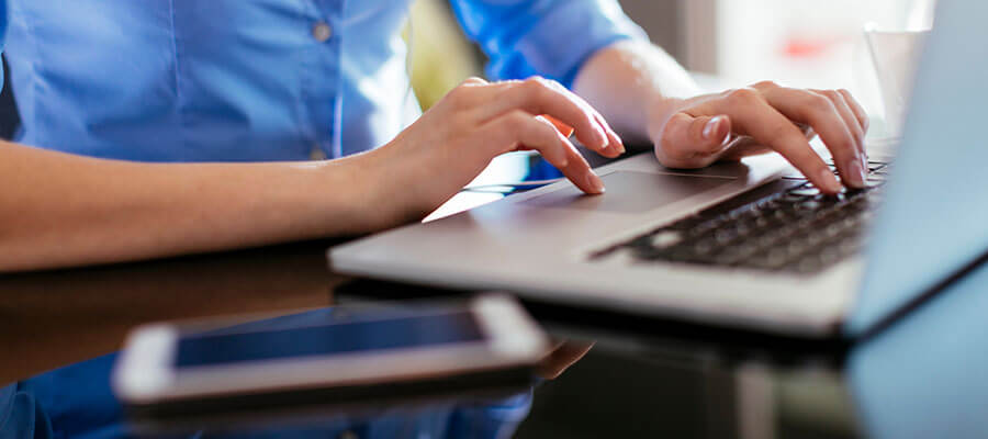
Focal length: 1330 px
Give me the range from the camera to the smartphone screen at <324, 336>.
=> It's 17.3 inches away.
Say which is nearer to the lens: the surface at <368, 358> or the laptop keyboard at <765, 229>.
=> Looks like the surface at <368, 358>.
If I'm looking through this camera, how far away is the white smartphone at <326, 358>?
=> Close to 16.8 inches.
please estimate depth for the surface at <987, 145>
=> Its depth is about 19.1 inches.
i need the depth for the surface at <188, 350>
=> I'd estimate 16.9 inches.
